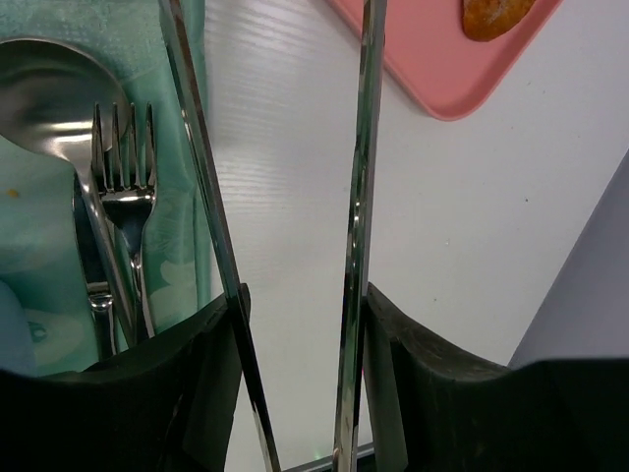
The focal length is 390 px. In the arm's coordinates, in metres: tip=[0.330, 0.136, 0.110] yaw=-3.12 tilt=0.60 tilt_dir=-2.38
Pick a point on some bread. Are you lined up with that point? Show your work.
Bread: pixel (487, 19)
Where the gripper would land if lowered straight down: (240, 212)
Error right in the picture ≈ 0.141 m
Error up in the picture ≈ 0.093 m
Picture right, in the arm's axes = (cos(yaw), sin(yaw)) = (cos(-3.12), sin(-3.12)) = (-1.000, -0.022)
Picture up, in the arm's axes = (-sin(yaw), cos(yaw)) = (0.022, -1.000)
Move = error right · picture right + error up · picture up = 0.141 · (-1.000, -0.022) + 0.093 · (0.022, -1.000) = (-0.139, -0.096) m
Goal = tip + move = (0.330, 0.136) + (-0.139, -0.096) = (0.191, 0.040) m
Distance to move = √((-0.139)² + (-0.096)²) = 0.169 m
Lined up (within 0.02 m)? 0.169 ≥ 0.02, so no
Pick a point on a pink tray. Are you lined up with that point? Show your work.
Pink tray: pixel (448, 73)
Where the gripper would land if lowered straight down: (240, 212)
Error right in the picture ≈ 0.131 m
Error up in the picture ≈ 0.065 m
Picture right, in the arm's axes = (cos(yaw), sin(yaw)) = (cos(-3.12), sin(-3.12)) = (-1.000, -0.022)
Picture up, in the arm's axes = (-sin(yaw), cos(yaw)) = (0.022, -1.000)
Move = error right · picture right + error up · picture up = 0.131 · (-1.000, -0.022) + 0.065 · (0.022, -1.000) = (-0.130, -0.068) m
Goal = tip + move = (0.330, 0.136) + (-0.130, -0.068) = (0.200, 0.068) m
Distance to move = √((-0.130)² + (-0.068)²) = 0.147 m
Lined up (within 0.02 m)? 0.147 ≥ 0.02, so no
